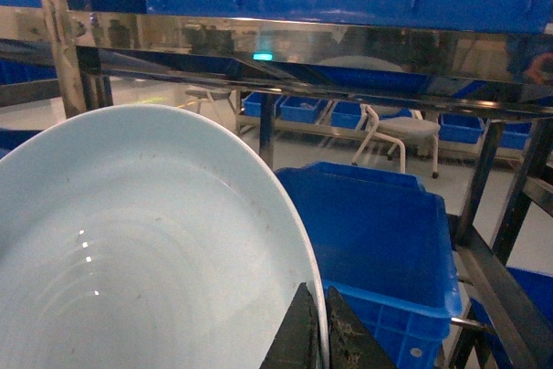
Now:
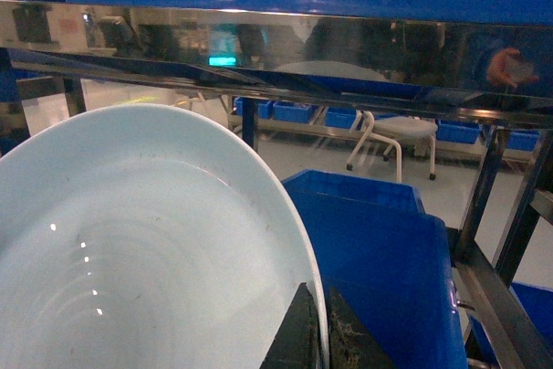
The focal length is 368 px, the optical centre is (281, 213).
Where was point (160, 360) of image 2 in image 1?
moved
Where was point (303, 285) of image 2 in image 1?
on the gripper
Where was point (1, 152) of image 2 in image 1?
hidden
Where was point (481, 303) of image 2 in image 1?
[477, 277]
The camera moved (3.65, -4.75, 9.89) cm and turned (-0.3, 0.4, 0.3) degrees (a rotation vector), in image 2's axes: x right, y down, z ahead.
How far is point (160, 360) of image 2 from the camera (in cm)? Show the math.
In image 1: it moved, so can't triangulate
Depth by eye ≈ 11.6 cm
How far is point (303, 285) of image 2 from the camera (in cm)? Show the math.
In image 1: it moves with the camera, so can't triangulate
Depth by eye ≈ 9.2 cm
